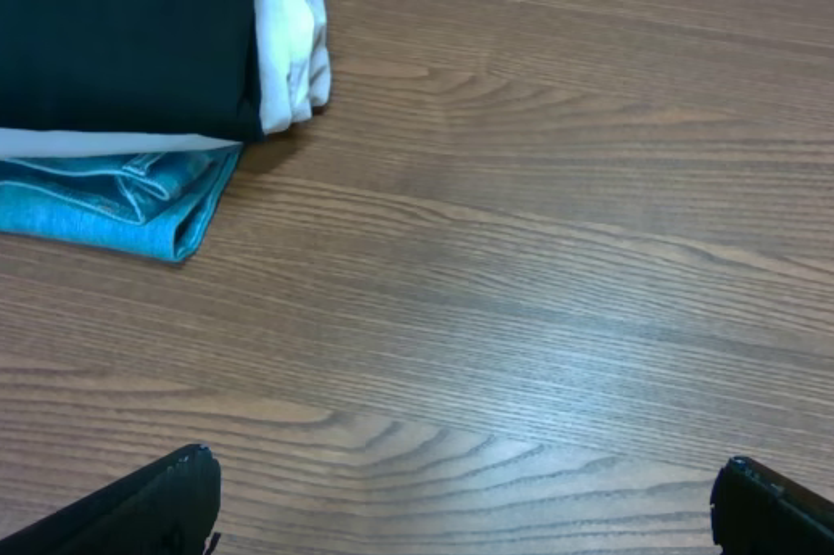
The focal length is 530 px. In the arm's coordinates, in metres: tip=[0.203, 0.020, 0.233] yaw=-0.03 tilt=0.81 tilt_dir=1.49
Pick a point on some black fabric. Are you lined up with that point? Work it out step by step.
Black fabric: pixel (70, 65)
Where the gripper would land, going straight down: (443, 482)
Gap right in the picture ≈ -0.197 m
Gap up in the picture ≈ 0.196 m
Picture right, in the arm's axes = (cos(yaw), sin(yaw)) = (cos(-0.03), sin(-0.03)) = (1.000, -0.030)
Picture up, in the arm's axes = (-sin(yaw), cos(yaw)) = (0.030, 1.000)
Move = gap right * picture right + gap up * picture up = -0.197 * (1.000, -0.030) + 0.196 * (0.030, 1.000) = (-0.191, 0.202) m
Target = tip + move = (0.203, 0.020) + (-0.191, 0.202) = (0.012, 0.222) m
Distance to move = sqrt((-0.191)^2 + 0.202^2) = 0.278 m
Lined up (within 0.02 m)? 0.278 >= 0.02, so no
